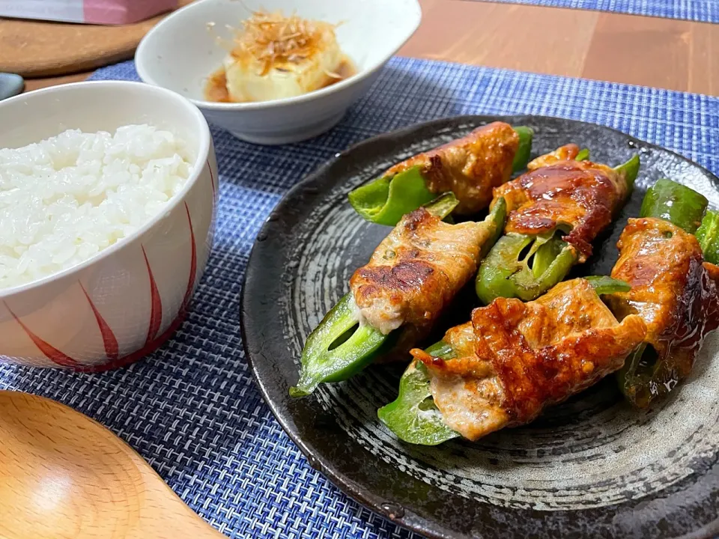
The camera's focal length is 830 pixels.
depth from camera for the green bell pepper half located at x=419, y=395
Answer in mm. In this image, the depth of the green bell pepper half located at x=419, y=395 is roughly 259 millimeters.
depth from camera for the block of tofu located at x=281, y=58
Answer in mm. In this image, the depth of the block of tofu located at x=281, y=58 is roughly 411 millimeters.
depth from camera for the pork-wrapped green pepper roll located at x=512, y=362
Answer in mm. In this image, the depth of the pork-wrapped green pepper roll located at x=512, y=362 is roughly 253 millimeters.
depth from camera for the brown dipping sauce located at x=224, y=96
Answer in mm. In this image, the depth of the brown dipping sauce located at x=224, y=96 is roughly 435 millimeters.
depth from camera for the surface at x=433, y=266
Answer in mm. In this image, the depth of the surface at x=433, y=266 is roughly 281 millimeters.
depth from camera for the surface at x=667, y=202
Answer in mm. In this image, the depth of the surface at x=667, y=202 is roughly 306 millimeters.
